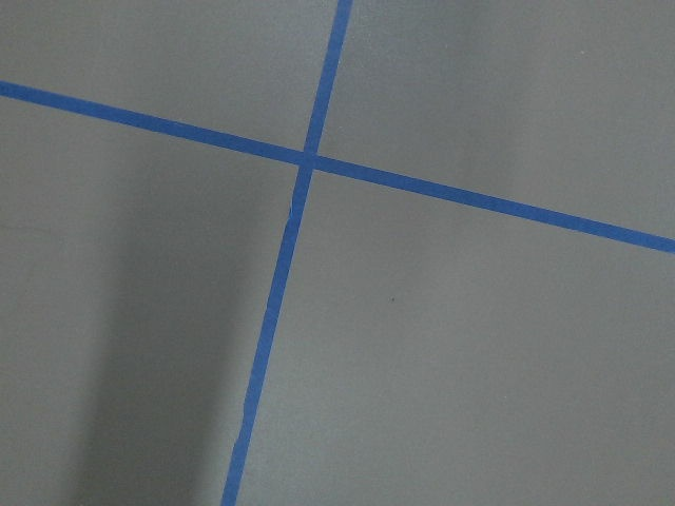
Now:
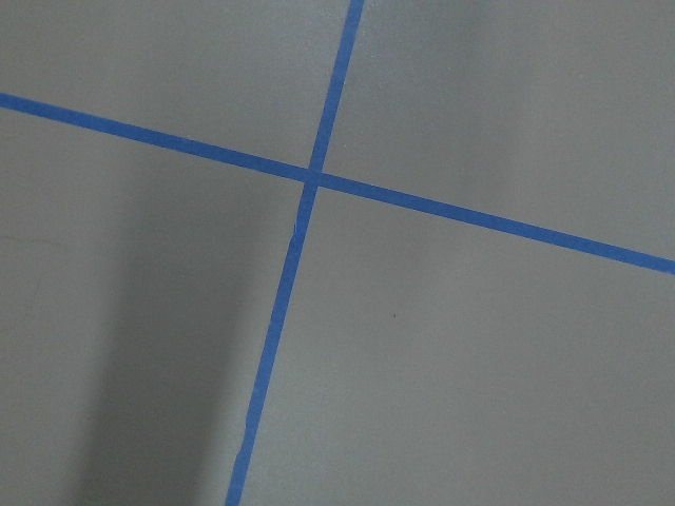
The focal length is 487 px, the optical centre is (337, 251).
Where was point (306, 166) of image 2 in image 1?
[300, 148]
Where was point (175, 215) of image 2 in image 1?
[168, 200]
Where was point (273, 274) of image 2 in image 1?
[269, 259]
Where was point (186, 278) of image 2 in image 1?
[180, 265]
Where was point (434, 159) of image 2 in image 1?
[432, 140]
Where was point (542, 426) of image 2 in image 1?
[545, 411]
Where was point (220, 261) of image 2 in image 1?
[215, 247]
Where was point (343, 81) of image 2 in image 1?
[337, 61]
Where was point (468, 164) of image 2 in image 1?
[467, 145]
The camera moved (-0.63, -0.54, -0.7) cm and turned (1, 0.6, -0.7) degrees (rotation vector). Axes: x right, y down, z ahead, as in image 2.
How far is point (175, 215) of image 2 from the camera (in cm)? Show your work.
Match in image 1: (168, 200)
Lens distortion: small
Corrected for the turn = (168, 200) rotated by (-1, -0.6, 0.7) degrees = (163, 206)
Shift in x = 163 - 175 = -12 px
Pixels from centre = 163 - 337 = -174 px
Depth = (focal length * move right - pixels from centre * move ahead) / shift = (487 * (-0.63) - (-174) * (-0.7)) / (-12) = (-306.81 - 121.8) / (-12) = -428.61 / (-12) = 35.7 cm
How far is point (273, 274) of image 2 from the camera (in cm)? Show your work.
Match in image 1: (269, 259)
Lens distortion: small
Corrected for the turn = (269, 259) rotated by (-1, -0.6, 0.7) degrees = (264, 267)
Shift in x = 264 - 273 = -9 px, too small to triangulate
Estimated depth ~ 35.7 cm
